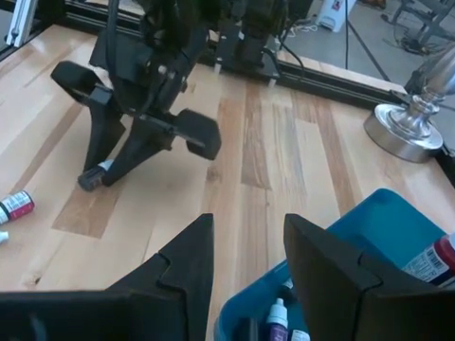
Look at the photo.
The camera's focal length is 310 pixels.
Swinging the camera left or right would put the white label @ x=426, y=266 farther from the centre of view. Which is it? Left
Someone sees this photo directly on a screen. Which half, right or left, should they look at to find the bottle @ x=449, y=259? Right
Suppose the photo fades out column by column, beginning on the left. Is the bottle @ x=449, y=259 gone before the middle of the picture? No
